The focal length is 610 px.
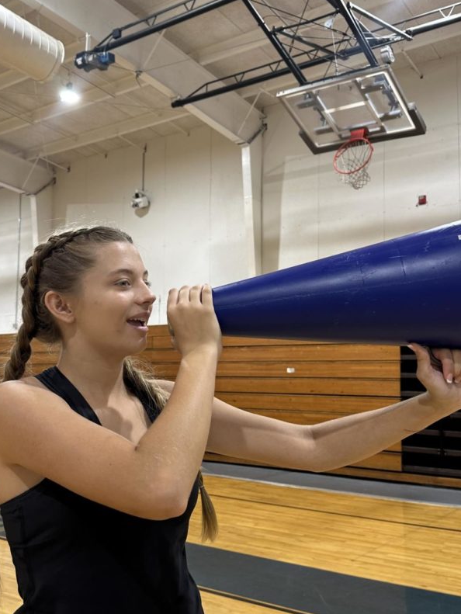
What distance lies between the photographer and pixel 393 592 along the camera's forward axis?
3.17 metres

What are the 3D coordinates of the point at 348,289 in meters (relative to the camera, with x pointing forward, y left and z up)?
(0.93, -0.18, 0.03)

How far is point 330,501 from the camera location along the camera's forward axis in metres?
5.65

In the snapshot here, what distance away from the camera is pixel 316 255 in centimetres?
825

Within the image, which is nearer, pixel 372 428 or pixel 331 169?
pixel 372 428

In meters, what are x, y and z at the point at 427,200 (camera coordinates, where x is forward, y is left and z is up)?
(7.47, -2.38, 1.29)

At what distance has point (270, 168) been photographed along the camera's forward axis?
882cm

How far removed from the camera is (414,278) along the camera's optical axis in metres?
0.90

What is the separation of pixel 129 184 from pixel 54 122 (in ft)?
4.91

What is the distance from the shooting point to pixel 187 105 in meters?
7.72

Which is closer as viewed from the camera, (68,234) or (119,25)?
(68,234)

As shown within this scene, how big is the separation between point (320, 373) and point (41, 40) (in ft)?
15.2

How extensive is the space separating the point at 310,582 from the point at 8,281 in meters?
9.51

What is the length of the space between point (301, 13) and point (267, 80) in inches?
34.1

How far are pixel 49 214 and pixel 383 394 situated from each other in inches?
280

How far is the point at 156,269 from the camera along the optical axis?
9.73 meters

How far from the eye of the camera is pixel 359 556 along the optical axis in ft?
12.6

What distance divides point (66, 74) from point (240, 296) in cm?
797

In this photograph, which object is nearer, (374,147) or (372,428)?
(372,428)

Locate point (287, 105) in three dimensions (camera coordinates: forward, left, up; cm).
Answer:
(608, -56, 197)

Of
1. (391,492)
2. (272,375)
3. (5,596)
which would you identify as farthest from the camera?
(272,375)

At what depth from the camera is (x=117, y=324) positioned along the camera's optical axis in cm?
90

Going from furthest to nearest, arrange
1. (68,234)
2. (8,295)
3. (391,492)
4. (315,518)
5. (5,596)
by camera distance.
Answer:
(8,295)
(391,492)
(315,518)
(5,596)
(68,234)
